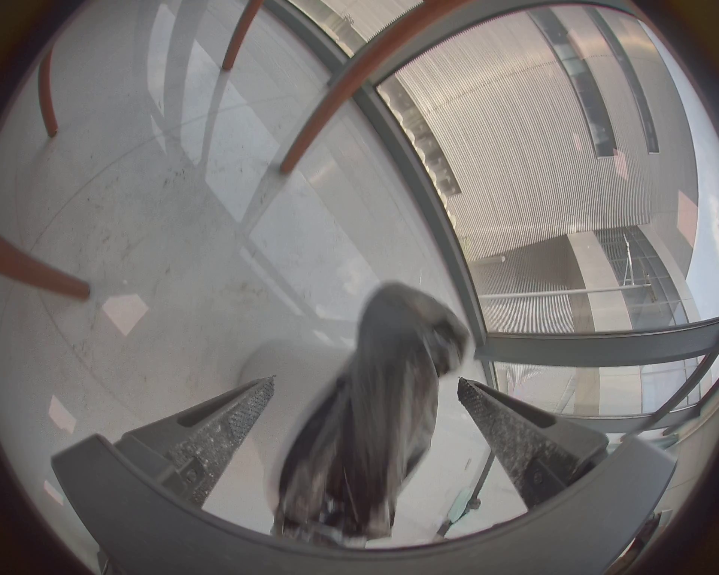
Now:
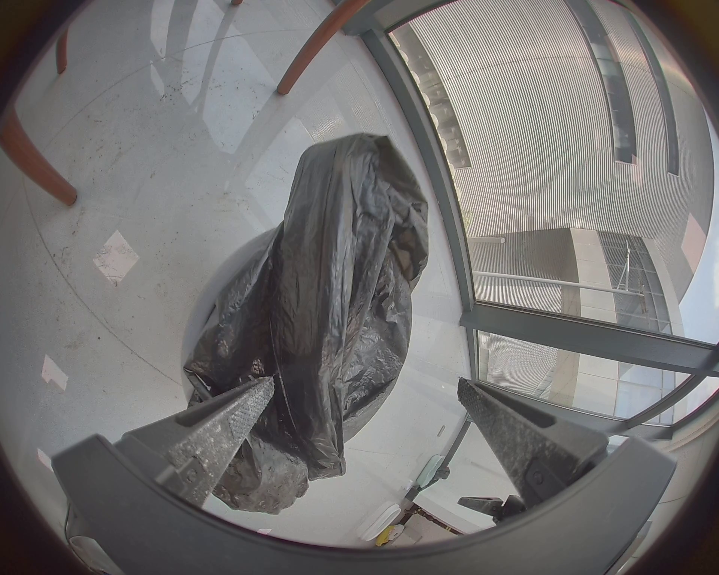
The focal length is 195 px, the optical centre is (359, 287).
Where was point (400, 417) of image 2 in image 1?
[426, 459]
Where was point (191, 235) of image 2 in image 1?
[216, 329]
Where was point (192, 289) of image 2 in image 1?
[223, 379]
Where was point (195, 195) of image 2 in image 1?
[215, 290]
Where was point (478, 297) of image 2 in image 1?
[489, 328]
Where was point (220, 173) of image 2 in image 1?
[236, 264]
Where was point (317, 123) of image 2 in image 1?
[321, 196]
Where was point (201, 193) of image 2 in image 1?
[220, 287]
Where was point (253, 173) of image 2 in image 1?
[268, 260]
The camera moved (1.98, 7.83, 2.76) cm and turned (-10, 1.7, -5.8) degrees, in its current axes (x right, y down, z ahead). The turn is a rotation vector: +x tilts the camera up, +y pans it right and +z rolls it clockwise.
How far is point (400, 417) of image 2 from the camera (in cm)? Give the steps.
Match in image 1: (426, 459)
Lens distortion: too large to triangulate
Depth by eye ≈ 79.2 cm
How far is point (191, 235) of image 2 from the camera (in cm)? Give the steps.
Match in image 1: (216, 329)
Lens distortion: too large to triangulate
Depth by eye ≈ 23.9 cm
